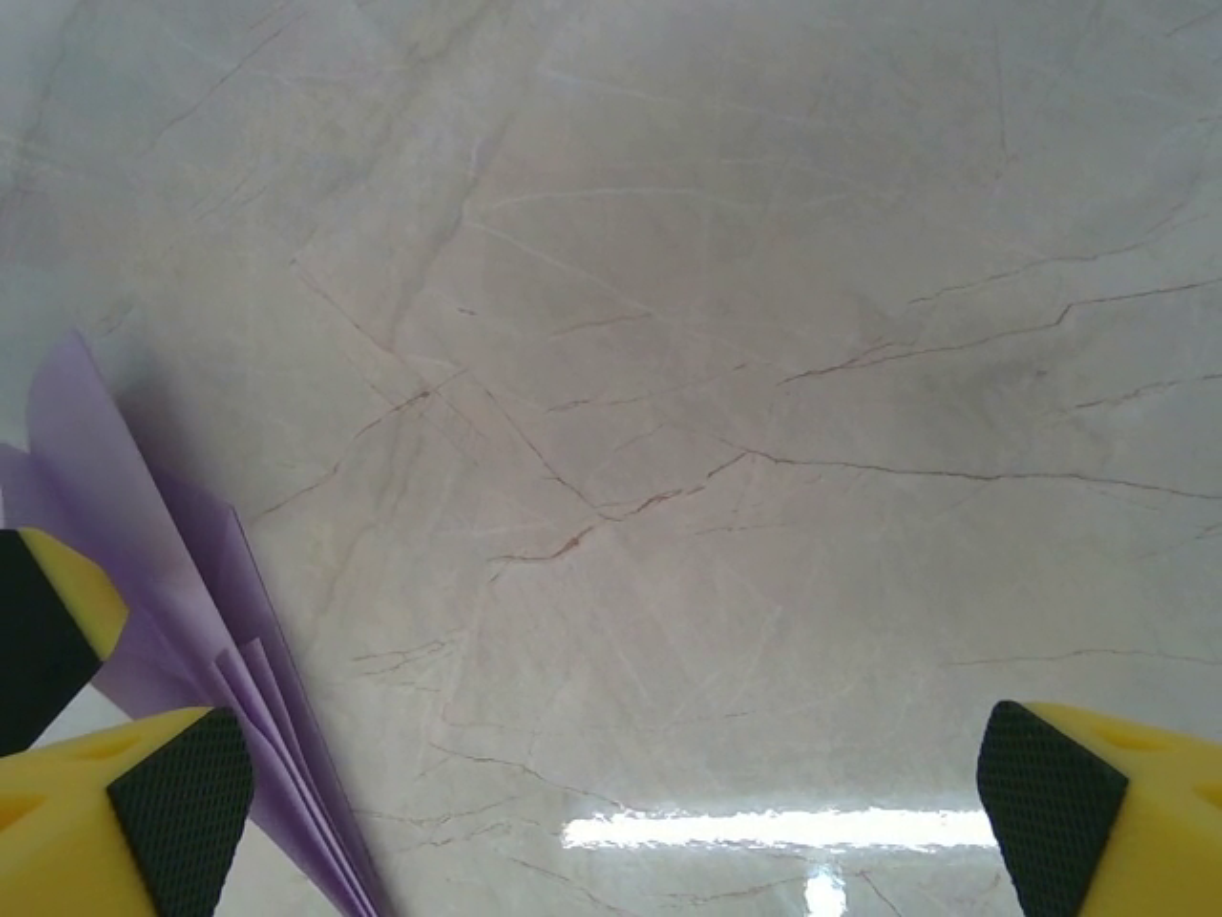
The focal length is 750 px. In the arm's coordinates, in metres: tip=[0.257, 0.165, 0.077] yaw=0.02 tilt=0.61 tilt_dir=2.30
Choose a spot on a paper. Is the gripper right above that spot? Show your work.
Paper: at (201, 640)
Spot straight below the gripper: (751, 626)
Offset right in the picture ≈ -0.163 m
Offset up in the picture ≈ -0.018 m
Picture right, in the arm's axes = (cos(yaw), sin(yaw)) = (cos(0.02), sin(0.02)) = (1.000, 0.020)
Picture up, in the arm's axes = (-sin(yaw), cos(yaw)) = (-0.020, 1.000)
Move = offset right × picture right + offset up × picture up = -0.163 × (1.000, 0.020) + (-0.018) × (-0.020, 1.000) = (-0.163, -0.021) m
New position = tip + move = (0.257, 0.165) + (-0.163, -0.021) = (0.094, 0.144) m
Length of the move = √((-0.163)² + (-0.021)²) = 0.164 m
Lined up (within 0.02 m)? 0.164 ≥ 0.02, so no
